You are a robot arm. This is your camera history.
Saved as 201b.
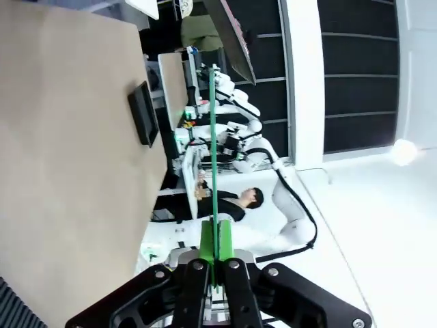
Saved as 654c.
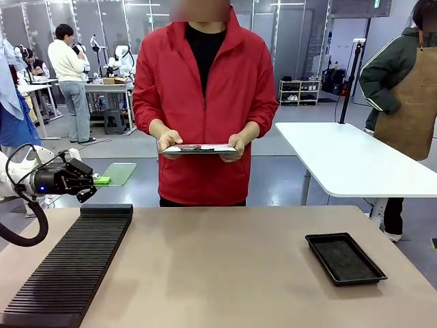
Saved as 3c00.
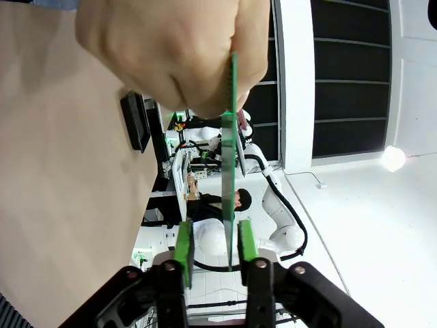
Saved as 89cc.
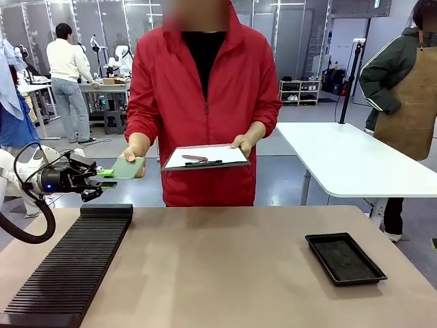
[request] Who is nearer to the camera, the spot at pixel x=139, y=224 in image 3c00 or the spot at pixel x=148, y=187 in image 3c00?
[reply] the spot at pixel x=139, y=224 in image 3c00
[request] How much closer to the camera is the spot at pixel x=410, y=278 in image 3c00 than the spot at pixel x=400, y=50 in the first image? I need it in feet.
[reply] 5.2 ft
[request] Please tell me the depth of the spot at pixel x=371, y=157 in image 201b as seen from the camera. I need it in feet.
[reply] 16.3 ft
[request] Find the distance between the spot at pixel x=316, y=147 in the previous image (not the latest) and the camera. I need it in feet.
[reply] 16.8 ft
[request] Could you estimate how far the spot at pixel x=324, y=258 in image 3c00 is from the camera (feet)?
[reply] 10.0 ft
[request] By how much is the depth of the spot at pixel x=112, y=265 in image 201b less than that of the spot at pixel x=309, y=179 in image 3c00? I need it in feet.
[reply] 14.3 ft
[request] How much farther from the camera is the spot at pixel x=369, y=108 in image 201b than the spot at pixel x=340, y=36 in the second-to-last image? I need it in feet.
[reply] 2.0 ft
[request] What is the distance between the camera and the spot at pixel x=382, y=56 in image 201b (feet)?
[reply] 13.3 ft
